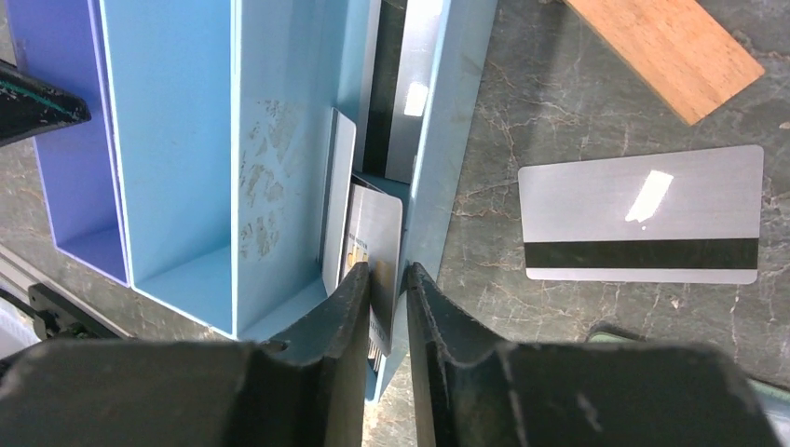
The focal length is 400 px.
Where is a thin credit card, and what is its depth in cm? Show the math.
Pixel: (648, 218)
Opposite edges: (640, 156), (640, 280)
Size in pixels = 280 − 156 = 124 px
Physical size ≈ 5.3 cm
Distance from the camera = focal length × physical size ÷ size in pixels = 400 × 5.3 ÷ 124 = 17.1 cm
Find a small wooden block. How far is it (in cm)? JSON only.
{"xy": [667, 37], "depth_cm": 13.4}
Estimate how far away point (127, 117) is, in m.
0.189
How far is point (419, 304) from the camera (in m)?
0.103
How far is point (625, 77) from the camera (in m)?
0.154
